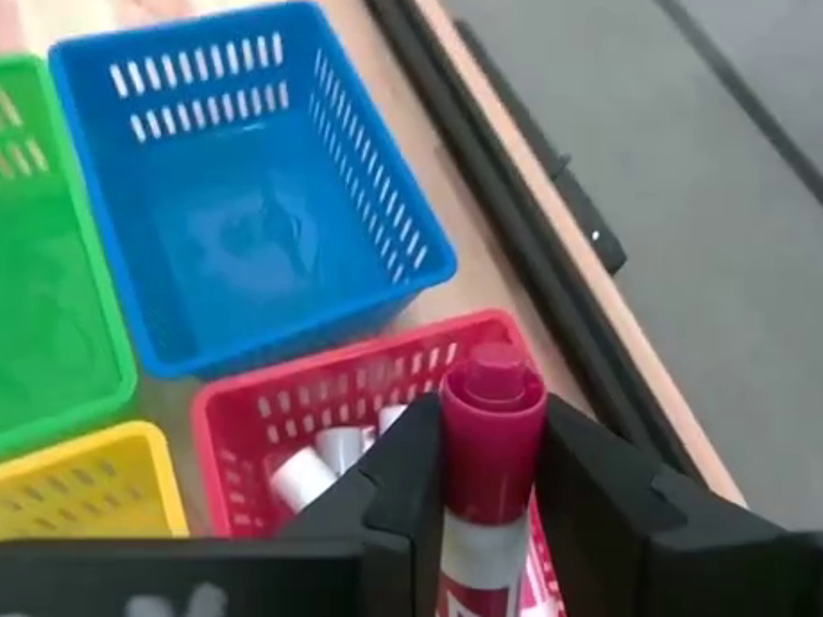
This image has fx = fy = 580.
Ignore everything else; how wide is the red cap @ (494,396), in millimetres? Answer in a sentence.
To grasp the red cap @ (494,396), the gripper must open about 15 mm.
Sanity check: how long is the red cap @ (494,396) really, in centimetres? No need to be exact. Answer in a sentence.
Along its longest axis, the red cap @ (494,396) measures 3 cm.
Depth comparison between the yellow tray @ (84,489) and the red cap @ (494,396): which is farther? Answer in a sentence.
Looking at the yellow tray @ (84,489) and the red cap @ (494,396), the one further back is the yellow tray.
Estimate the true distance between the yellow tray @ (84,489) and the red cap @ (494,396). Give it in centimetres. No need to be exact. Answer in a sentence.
Taking depth into account, the yellow tray @ (84,489) and the red cap @ (494,396) are 16 cm apart.
